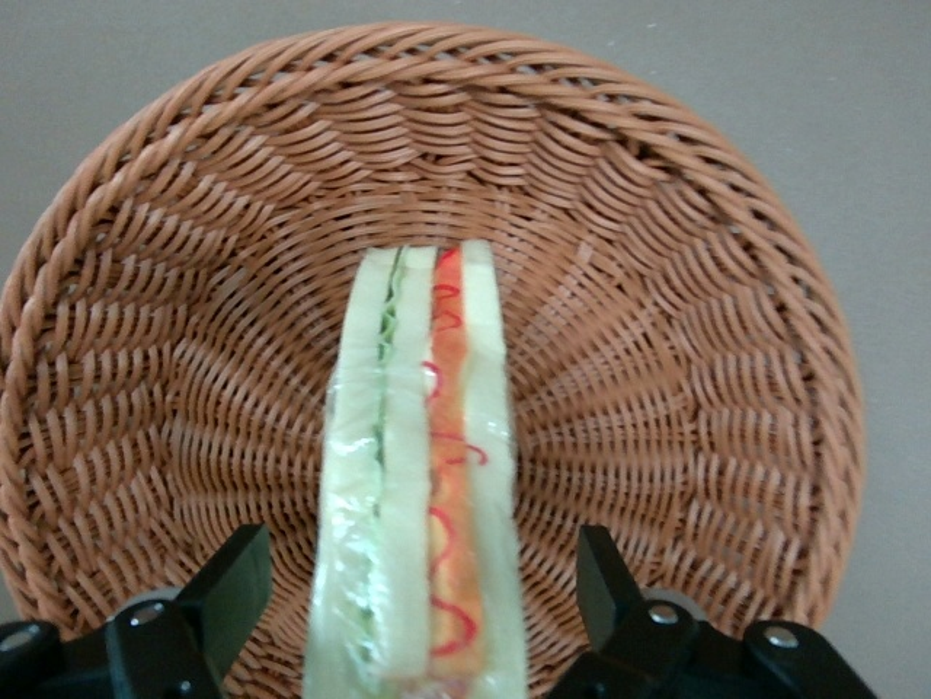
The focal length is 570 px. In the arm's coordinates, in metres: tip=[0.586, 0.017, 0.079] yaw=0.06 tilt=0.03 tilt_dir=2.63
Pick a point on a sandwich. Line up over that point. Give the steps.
Sandwich: pixel (422, 481)
Going straight down, the gripper lands at: (427, 537)
Error right in the picture: about 0.000 m
Error up in the picture: about 0.024 m
Picture right, in the arm's axes = (cos(yaw), sin(yaw)) = (cos(0.06), sin(0.06)) = (0.998, 0.060)
Picture up, in the arm's axes = (-sin(yaw), cos(yaw)) = (-0.060, 0.998)
Move = error right * picture right + error up * picture up = 0.000 * (0.998, 0.060) + 0.024 * (-0.060, 0.998) = (-0.001, 0.024) m
Target = tip + move = (0.586, 0.017) + (-0.001, 0.024) = (0.585, 0.041) m
Distance to move = sqrt((-0.001)^2 + 0.024^2) = 0.024 m
Lined up before the move (within 0.02 m)? 0.024 >= 0.02, so no
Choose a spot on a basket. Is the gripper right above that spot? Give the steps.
Basket: pixel (698, 322)
Going straight down, the gripper lands at: (427, 537)
Error right in the picture: about 0.097 m
Error up in the picture: about 0.057 m
Picture right, in the arm's axes = (cos(yaw), sin(yaw)) = (cos(0.06), sin(0.06)) = (0.998, 0.060)
Picture up, in the arm's axes = (-sin(yaw), cos(yaw)) = (-0.060, 0.998)
Move = error right * picture right + error up * picture up = 0.097 * (0.998, 0.060) + 0.057 * (-0.060, 0.998) = (0.093, 0.063) m
Target = tip + move = (0.586, 0.017) + (0.093, 0.063) = (0.679, 0.080) m
Distance to move = sqrt(0.093^2 + 0.063^2) = 0.112 m
Lined up (within 0.02 m)? 0.112 >= 0.02, so no
